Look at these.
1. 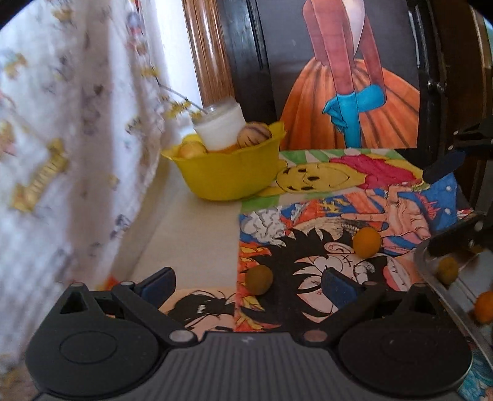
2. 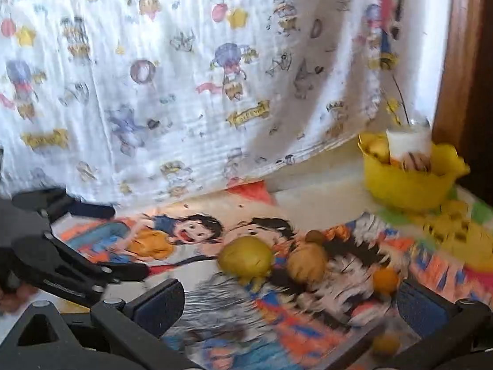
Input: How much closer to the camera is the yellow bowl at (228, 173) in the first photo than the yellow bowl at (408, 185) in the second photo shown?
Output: 20.0 cm
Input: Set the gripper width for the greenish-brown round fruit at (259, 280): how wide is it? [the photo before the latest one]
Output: approximately 2.8 cm
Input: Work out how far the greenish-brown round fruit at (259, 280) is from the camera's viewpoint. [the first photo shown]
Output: approximately 21.0 cm
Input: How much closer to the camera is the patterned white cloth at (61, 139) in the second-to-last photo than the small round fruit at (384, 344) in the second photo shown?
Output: 18.7 cm
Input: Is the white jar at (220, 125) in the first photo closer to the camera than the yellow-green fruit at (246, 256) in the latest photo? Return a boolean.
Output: true
